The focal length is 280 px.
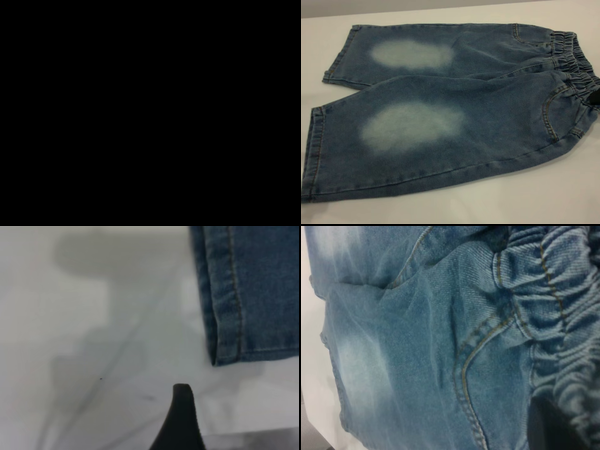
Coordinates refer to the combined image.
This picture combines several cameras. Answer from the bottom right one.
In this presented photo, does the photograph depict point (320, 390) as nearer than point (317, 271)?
No

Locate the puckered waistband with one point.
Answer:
(562, 319)

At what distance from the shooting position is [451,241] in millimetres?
174

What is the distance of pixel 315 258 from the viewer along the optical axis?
42.9 cm

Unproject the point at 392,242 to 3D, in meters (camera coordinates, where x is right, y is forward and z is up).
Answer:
(-0.048, 0.250, 0.086)

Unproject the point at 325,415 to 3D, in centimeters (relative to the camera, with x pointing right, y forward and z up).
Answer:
(-27.4, 64.3, -16.7)

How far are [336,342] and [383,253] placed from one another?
0.568 feet

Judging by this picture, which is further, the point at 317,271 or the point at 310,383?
the point at 310,383

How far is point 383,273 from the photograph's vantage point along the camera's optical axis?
0.902 ft

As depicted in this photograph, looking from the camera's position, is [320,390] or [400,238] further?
[320,390]

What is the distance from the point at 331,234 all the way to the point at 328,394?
0.347 m

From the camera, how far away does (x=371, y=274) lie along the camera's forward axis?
0.978ft

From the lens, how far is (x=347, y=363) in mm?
378

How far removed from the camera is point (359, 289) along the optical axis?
12.12 inches

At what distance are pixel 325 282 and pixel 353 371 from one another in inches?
5.79

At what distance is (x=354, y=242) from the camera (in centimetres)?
31.7

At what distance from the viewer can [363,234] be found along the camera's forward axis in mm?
296

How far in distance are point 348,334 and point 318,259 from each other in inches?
5.74
